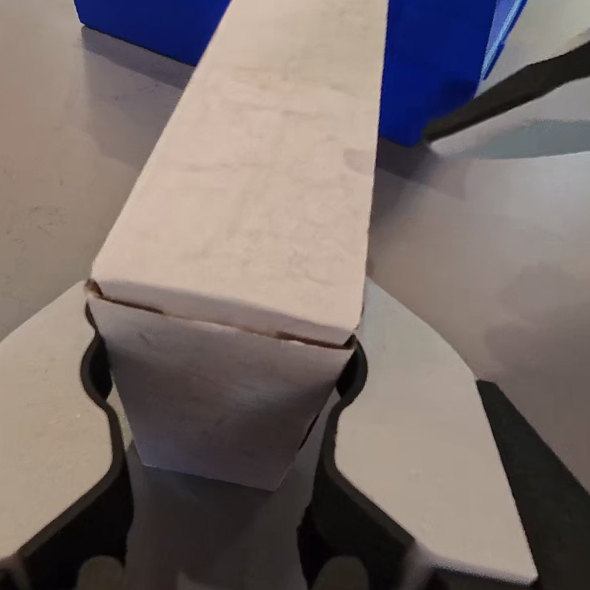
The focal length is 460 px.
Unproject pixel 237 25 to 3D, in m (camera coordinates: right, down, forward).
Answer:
(-0.019, -0.081, 0.143)

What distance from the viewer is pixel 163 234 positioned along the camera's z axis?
89 mm

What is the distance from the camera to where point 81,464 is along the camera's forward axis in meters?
0.067

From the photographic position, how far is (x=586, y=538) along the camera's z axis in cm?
6.8

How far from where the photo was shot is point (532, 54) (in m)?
0.412

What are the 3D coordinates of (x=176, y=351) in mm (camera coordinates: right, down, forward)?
(-26, 12, 96)

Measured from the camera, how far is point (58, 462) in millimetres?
67

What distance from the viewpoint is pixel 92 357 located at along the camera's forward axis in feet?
0.295

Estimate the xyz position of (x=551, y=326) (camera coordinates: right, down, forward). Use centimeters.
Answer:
(11.8, 1.6, 24.0)

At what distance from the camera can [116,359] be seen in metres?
0.102

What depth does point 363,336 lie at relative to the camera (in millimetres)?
105

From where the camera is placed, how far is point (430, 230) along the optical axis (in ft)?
0.879
